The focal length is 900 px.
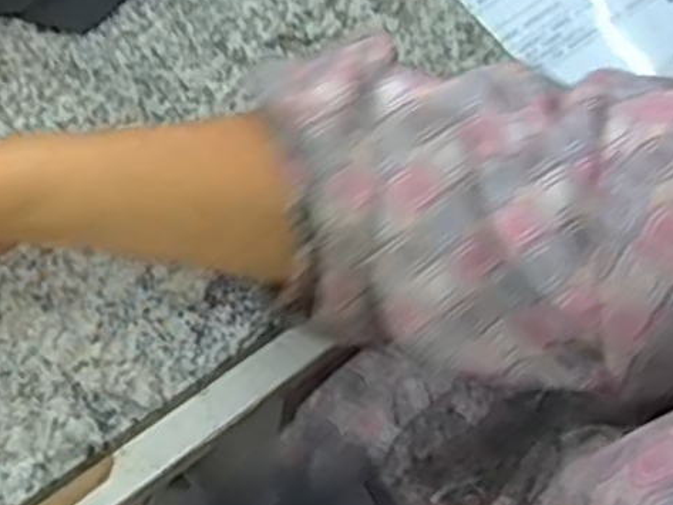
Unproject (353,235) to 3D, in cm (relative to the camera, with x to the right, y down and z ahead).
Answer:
(0.6, -0.6, 32.2)

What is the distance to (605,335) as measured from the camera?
0.30 meters

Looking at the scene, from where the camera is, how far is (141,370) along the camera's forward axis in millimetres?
443

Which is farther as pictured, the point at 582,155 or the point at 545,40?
the point at 545,40

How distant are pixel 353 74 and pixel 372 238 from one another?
6.3 centimetres

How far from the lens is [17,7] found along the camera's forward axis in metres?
0.50

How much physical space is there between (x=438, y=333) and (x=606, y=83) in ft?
0.35

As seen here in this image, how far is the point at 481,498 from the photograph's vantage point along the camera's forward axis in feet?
1.53

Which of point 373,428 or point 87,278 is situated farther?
point 373,428

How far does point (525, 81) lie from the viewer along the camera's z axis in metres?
0.33

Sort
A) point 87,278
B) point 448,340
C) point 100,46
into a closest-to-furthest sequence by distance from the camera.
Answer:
1. point 448,340
2. point 87,278
3. point 100,46

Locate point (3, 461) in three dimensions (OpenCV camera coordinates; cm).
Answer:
(-16.1, 10.1, 42.5)

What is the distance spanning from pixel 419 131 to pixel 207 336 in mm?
185

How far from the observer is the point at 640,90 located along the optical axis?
0.31m

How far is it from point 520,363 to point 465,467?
16.7 centimetres

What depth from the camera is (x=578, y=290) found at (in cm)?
29.6

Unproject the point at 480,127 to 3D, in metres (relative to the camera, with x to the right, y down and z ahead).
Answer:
(0.049, -0.043, 0.317)

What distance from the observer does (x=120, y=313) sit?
17.85 inches

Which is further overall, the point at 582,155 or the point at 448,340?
the point at 448,340

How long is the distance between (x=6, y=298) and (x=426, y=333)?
233mm

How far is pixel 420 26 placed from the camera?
20.52 inches

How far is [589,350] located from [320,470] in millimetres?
269

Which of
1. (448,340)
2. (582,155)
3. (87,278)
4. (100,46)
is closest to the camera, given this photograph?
(582,155)
